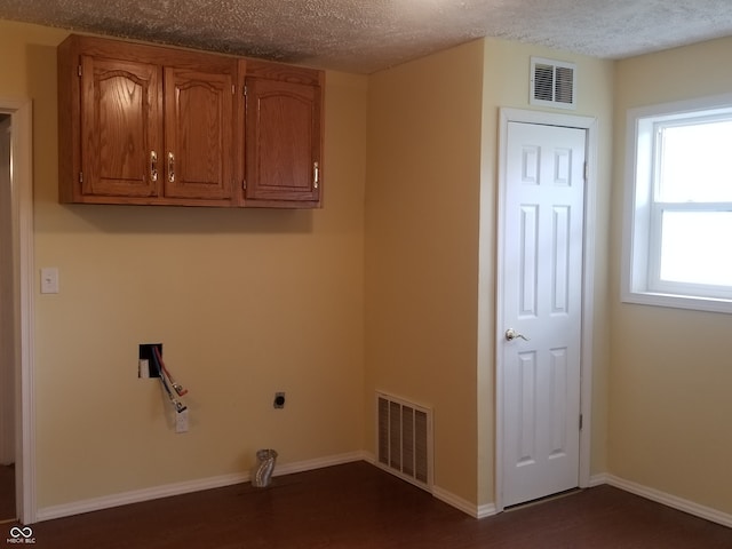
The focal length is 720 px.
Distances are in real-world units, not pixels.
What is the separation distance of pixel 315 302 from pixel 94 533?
1686 mm

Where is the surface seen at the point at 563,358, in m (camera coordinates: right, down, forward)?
(1.05, 0.45, 3.84)

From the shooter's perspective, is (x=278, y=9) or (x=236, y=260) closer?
(x=278, y=9)

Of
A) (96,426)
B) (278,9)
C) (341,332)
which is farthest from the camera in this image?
(341,332)

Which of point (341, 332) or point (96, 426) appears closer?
point (96, 426)

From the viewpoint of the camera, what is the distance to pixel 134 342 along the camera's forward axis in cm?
370

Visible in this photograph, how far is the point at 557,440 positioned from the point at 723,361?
36.3 inches

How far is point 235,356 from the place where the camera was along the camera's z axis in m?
4.00

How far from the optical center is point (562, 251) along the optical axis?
3.79 metres

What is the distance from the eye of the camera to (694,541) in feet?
10.9

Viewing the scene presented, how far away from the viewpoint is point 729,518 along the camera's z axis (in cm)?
348

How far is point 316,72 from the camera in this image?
3789 millimetres

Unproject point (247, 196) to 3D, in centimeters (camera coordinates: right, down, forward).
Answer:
(-60, -40, 363)

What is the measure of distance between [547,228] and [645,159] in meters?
0.70

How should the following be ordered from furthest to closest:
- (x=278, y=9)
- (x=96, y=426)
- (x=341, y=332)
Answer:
(x=341, y=332) > (x=96, y=426) > (x=278, y=9)

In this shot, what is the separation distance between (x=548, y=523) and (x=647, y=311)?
4.02ft

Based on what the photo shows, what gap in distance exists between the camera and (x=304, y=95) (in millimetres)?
3756

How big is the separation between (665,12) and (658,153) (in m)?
1.00

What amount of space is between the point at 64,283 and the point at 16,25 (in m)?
1.21

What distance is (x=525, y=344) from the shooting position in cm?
369

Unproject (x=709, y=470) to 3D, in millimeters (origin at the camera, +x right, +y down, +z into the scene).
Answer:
(1701, 971, 3561)

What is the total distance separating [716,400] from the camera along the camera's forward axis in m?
3.52

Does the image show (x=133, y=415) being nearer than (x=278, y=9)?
No
